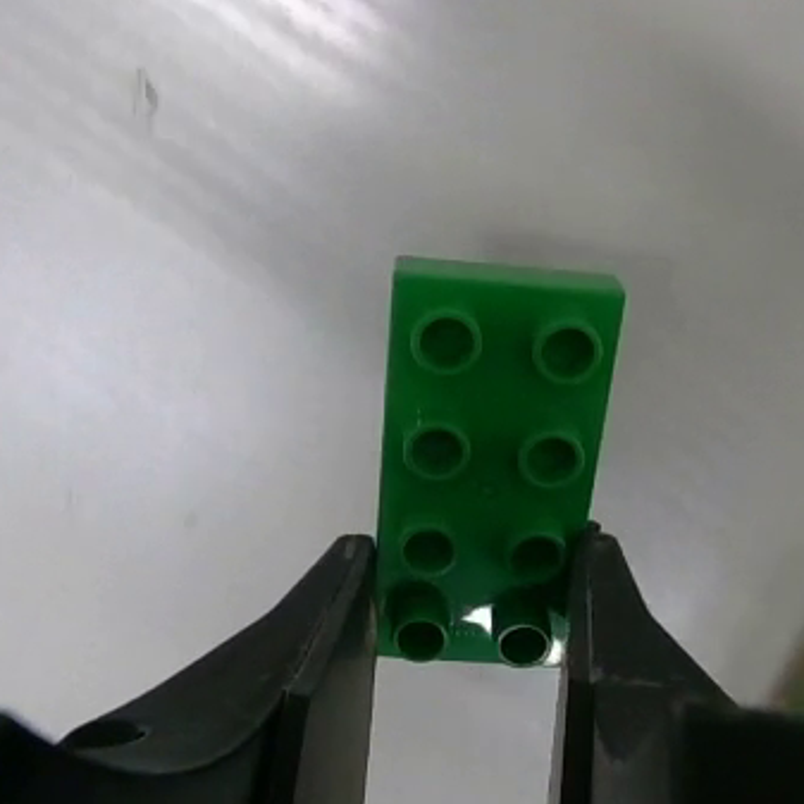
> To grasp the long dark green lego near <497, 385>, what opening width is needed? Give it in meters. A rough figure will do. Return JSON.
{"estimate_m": 0.03}
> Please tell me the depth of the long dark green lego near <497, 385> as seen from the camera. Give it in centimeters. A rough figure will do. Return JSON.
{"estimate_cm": 13}
